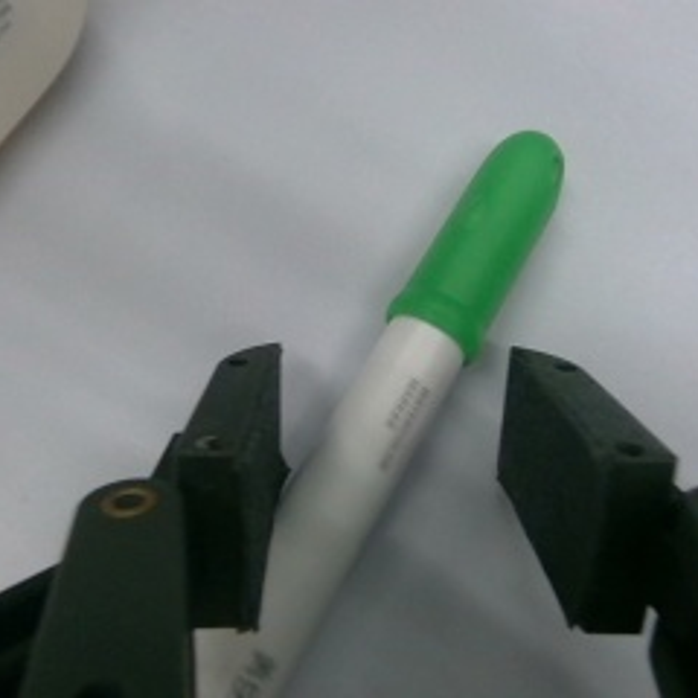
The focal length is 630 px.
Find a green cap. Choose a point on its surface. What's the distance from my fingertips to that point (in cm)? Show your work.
Where the fingertips would meet: pixel (381, 386), depth ≈ 11.2 cm
Green cap: pixel (472, 248), depth ≈ 11.2 cm
Ahead = object depth - fingertip depth = 11.2 - 11.2 = 0.0 cm
Right of the fingertips ≈ 1.6 cm
Down from the fingertips ≈ -2.4 cm
Straight-line distance = √(ahead² + right² + down²) = √(0.0² + 1.6² + (-2.4)²) = 2.9 cm
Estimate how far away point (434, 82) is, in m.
0.138
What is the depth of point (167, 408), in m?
0.112
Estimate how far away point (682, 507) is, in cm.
6.4
